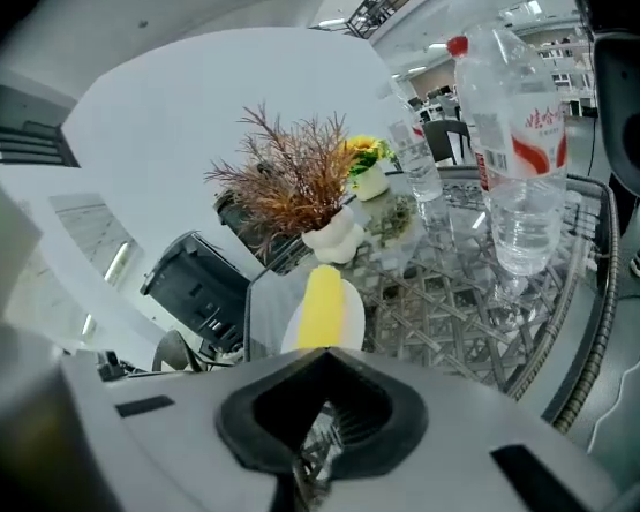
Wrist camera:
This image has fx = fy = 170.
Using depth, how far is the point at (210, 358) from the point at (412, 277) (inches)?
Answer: 90.7 in
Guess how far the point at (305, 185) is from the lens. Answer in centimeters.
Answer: 24.1 cm
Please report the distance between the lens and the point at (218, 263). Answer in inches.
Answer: 53.3 in
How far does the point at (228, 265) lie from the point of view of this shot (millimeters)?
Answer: 1453 mm
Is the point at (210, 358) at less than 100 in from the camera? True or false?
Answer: true
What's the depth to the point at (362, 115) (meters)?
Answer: 1.923 m
